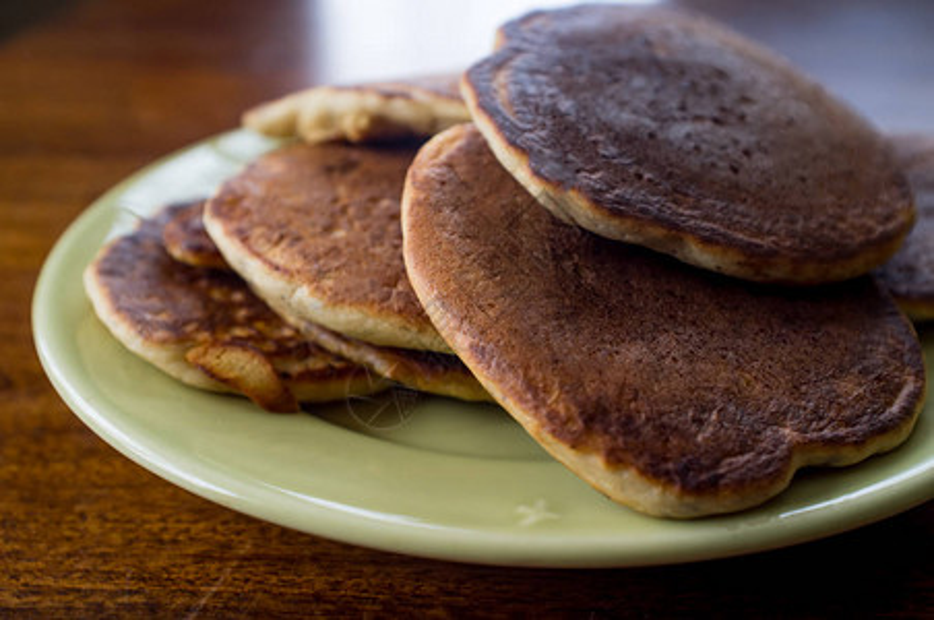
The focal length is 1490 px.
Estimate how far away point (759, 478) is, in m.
0.272
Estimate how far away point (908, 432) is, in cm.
29.4
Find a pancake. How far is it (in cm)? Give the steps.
Pixel: (651, 346)
Edges: (408, 246), (895, 445)
Apparent span = √((895 − 408)² + (445 − 246)²) = 526 px
Real span ≈ 10.3 cm
Distance = focal length × real span / apparent span = 1490 × 10.3 / 526 = 29.2 cm
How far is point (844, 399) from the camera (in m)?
0.294
